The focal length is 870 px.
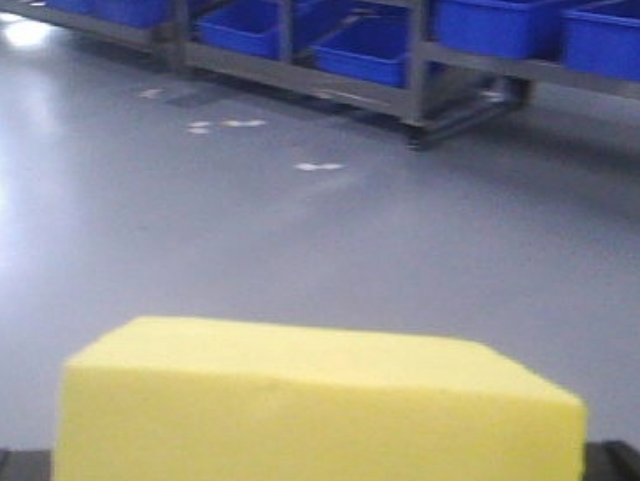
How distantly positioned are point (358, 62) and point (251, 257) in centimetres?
111.5

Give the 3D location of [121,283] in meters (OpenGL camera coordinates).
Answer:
(-0.494, -0.107, -2.162)

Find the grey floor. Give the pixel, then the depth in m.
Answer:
[11,227], 2.455 m

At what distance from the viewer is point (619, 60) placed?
236.3 centimetres

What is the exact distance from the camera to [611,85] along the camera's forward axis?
2.406 m

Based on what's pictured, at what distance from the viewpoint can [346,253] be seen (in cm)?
228.5

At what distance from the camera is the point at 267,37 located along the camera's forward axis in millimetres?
3351

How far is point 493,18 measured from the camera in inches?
102.87

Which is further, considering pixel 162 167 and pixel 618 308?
pixel 162 167

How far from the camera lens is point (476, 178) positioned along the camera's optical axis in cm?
271.9

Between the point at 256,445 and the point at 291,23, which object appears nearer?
the point at 256,445

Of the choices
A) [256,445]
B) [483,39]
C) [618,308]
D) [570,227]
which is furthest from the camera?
[483,39]

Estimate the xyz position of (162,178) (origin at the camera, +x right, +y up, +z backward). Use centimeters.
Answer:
(-50.0, 19.8, -276.0)

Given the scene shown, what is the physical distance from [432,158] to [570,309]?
0.968 meters

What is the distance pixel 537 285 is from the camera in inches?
83.35

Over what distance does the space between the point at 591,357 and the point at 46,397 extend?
3.706ft

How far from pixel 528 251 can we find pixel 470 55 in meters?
0.756

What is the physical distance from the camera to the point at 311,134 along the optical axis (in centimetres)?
309.1
